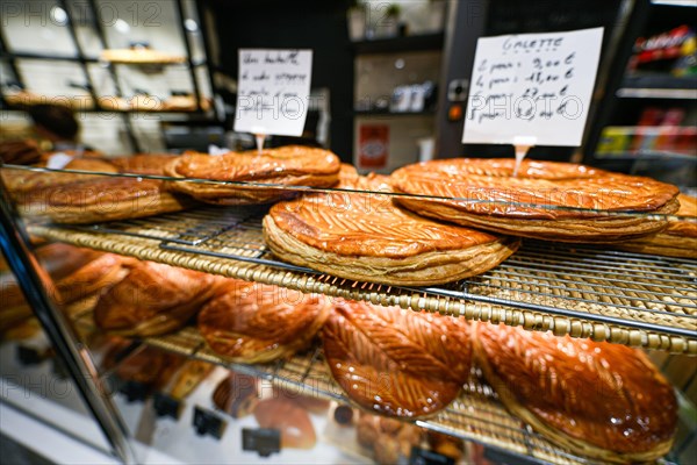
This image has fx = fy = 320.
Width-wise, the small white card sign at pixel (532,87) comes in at 0.128 m.
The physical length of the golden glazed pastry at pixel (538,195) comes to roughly 0.262 m.
